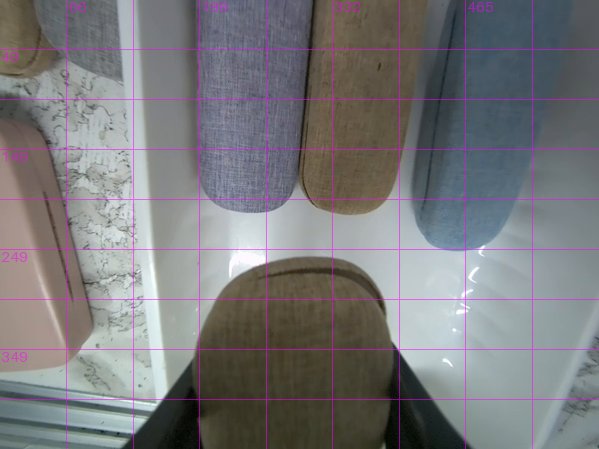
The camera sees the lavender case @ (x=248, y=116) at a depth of 13.5 cm.
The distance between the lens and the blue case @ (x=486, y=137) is 14.8 cm.
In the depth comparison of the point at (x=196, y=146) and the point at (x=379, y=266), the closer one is the point at (x=196, y=146).
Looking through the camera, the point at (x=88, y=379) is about 21.9 cm away.
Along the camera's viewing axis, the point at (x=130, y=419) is 23.4 cm out.
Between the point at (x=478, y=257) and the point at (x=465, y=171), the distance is 7.9 cm.
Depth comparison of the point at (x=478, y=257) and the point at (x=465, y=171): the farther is the point at (x=478, y=257).
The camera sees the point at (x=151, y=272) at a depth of 12.0 cm.
